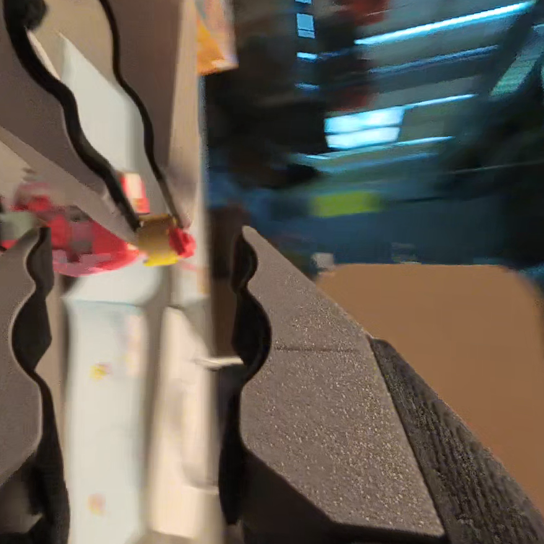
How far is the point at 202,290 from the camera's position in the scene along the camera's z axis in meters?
0.695

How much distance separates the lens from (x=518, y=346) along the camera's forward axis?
58.6 cm

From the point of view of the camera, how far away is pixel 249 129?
4140 millimetres

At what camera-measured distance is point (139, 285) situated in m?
0.418

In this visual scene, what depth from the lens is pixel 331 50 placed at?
4595mm

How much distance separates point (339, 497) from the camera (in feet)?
0.230

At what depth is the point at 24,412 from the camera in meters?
0.070
